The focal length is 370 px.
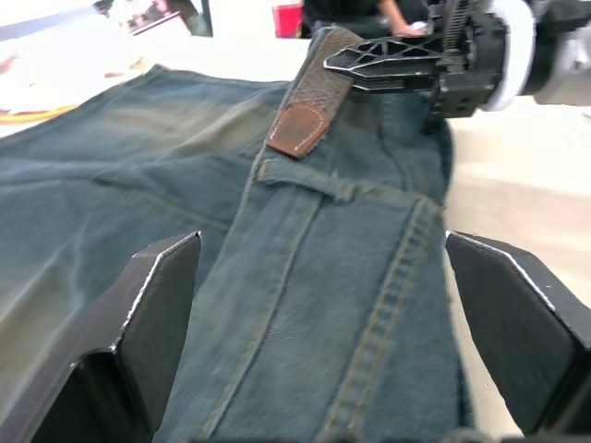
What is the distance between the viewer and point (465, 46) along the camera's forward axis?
0.719 feet

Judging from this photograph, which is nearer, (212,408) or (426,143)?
(212,408)

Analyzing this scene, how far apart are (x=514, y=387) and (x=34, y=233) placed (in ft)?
0.812

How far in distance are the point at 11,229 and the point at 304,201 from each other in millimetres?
182

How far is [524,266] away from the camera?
73 mm

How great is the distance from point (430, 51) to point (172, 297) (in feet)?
0.745

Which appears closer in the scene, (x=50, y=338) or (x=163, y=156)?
(x=50, y=338)

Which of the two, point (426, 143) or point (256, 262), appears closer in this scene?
point (256, 262)

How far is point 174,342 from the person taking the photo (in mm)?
79

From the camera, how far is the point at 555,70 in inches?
8.24

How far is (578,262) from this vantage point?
0.662 feet

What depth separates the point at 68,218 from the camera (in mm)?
219

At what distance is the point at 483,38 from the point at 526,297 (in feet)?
0.629

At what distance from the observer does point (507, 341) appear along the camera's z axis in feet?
0.243

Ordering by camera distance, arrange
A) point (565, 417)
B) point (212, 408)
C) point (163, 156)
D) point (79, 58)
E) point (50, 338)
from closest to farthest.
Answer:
point (565, 417)
point (212, 408)
point (50, 338)
point (163, 156)
point (79, 58)

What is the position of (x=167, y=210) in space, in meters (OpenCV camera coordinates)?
(-0.080, -0.005, 0.224)

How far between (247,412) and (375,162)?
0.158 m

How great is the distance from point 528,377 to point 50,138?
0.378 meters

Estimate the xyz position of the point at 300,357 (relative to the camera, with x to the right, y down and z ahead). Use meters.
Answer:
(0.001, 0.052, 0.136)

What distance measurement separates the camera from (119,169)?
0.242 metres

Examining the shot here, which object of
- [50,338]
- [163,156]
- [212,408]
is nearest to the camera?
[212,408]

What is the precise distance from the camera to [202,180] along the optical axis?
243 millimetres

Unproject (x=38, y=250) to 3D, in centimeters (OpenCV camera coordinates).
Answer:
(-14.8, 1.8, 20.6)
